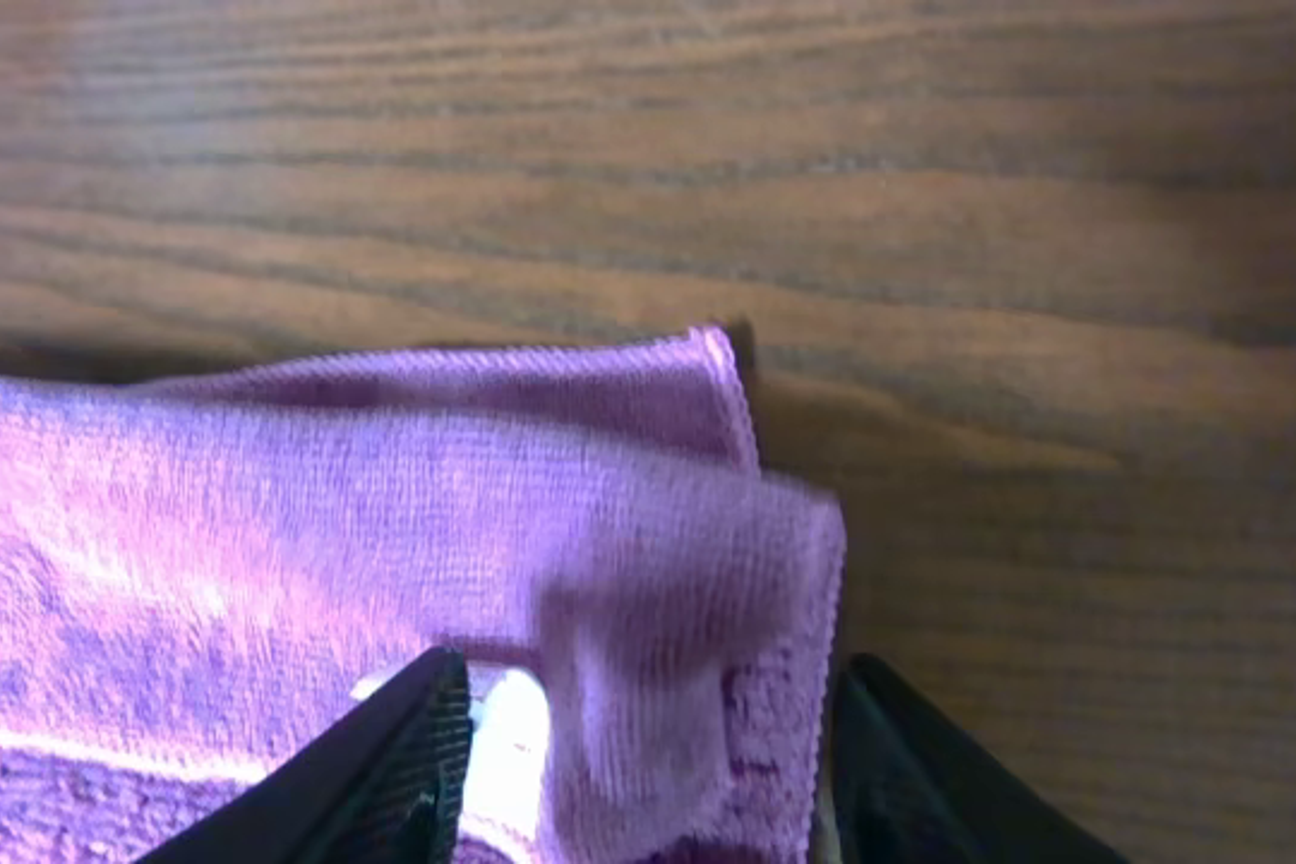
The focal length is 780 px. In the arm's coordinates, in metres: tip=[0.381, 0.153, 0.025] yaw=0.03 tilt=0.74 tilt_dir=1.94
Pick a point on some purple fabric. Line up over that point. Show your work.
Purple fabric: pixel (188, 543)
Where the gripper would land: (664, 708)
Offset right in the image ≈ -0.078 m
Offset up in the image ≈ 0.022 m
Image right, in the arm's axes = (cos(yaw), sin(yaw)) = (cos(0.03), sin(0.03)) = (1.000, 0.030)
Image up, in the arm's axes = (-sin(yaw), cos(yaw)) = (-0.030, 1.000)
Move = offset right × image right + offset up × image up = -0.078 × (1.000, 0.030) + 0.022 × (-0.030, 1.000) = (-0.079, 0.020) m
New position = tip + move = (0.381, 0.153) + (-0.079, 0.020) = (0.302, 0.173) m
Distance to move = √((-0.079)² + 0.020²) = 0.081 m
Lined up before the move (within 0.02 m)? 0.081 ≥ 0.02, so no
